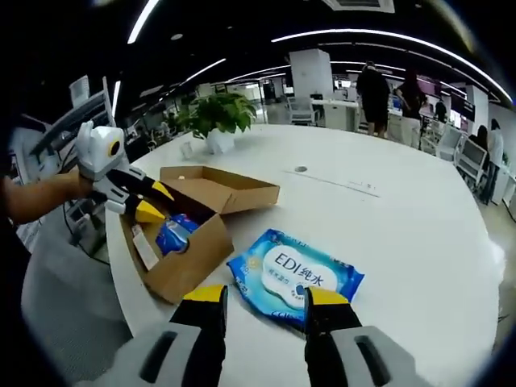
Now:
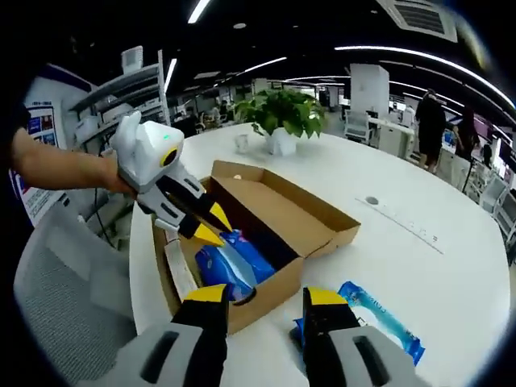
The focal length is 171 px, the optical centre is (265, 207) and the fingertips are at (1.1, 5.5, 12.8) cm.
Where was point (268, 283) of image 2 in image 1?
[196, 234]
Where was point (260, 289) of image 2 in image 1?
[192, 240]
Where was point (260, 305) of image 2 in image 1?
[198, 254]
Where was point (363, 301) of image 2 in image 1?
[284, 241]
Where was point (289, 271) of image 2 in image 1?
[210, 223]
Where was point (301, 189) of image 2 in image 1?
[228, 173]
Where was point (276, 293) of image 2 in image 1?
[208, 243]
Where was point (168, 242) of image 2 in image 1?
[134, 235]
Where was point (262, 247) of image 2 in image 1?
[199, 219]
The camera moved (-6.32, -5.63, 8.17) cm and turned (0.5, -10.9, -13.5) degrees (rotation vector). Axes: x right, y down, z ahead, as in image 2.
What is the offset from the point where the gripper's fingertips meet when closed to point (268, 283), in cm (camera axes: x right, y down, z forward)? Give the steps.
In image 1: (196, 234)
Lens distortion: too large to triangulate
Depth ≈ 15.9 cm
Right of the camera ≈ 0.3 cm
Down from the camera ≈ 7.6 cm
Offset = (right, down, depth) - fingertips = (0.3, 7.6, 15.9) - (1.1, 5.5, 12.8) = (-0.8, 2.1, 3.1) cm
Is that point where the fingertips would close? no
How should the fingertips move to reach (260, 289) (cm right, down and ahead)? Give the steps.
In image 1: (192, 240)
Lens distortion: too large to triangulate
Depth ≈ 15.6 cm
Right of the camera ≈ -0.5 cm
Down from the camera ≈ 8.2 cm
Offset = (right, down, depth) - fingertips = (-0.5, 8.2, 15.6) - (1.1, 5.5, 12.8) = (-1.6, 2.7, 2.8) cm
Is that point where the fingertips would close? no
